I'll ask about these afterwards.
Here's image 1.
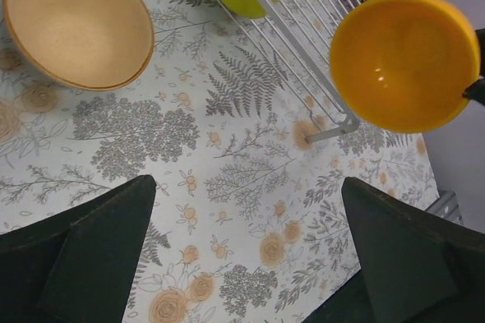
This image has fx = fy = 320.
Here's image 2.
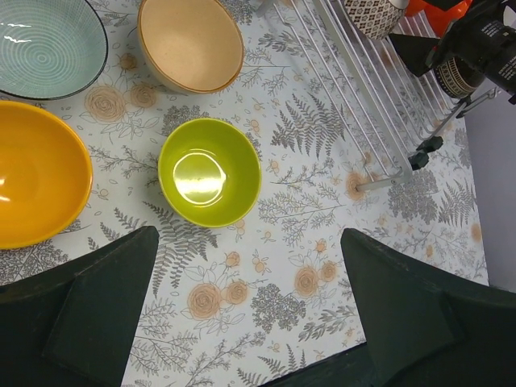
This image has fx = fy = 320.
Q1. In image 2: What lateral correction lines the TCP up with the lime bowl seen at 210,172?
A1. Roughly 4.8 centimetres left for the lime bowl seen at 210,172.

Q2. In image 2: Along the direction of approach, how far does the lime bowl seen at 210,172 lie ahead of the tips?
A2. Around 17.4 centimetres to go.

